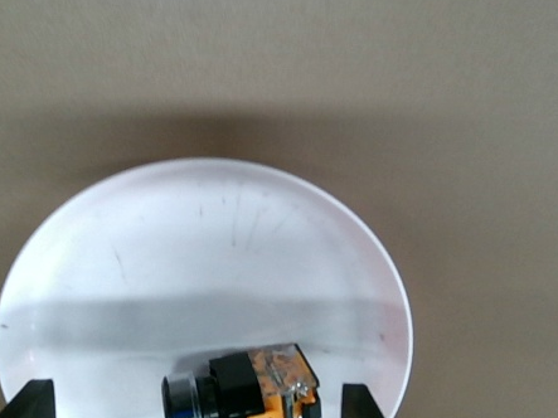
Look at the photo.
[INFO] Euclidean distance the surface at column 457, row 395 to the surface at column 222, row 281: 13.7 centimeters.
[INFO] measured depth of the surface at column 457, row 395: 25.6 centimeters.
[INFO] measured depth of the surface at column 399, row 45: 20.5 centimeters.
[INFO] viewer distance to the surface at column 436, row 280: 23.7 centimeters.
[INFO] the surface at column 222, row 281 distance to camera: 22.3 centimeters.
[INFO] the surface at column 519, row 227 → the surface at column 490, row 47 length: 8.3 centimeters.
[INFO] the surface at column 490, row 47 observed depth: 21.0 centimeters.
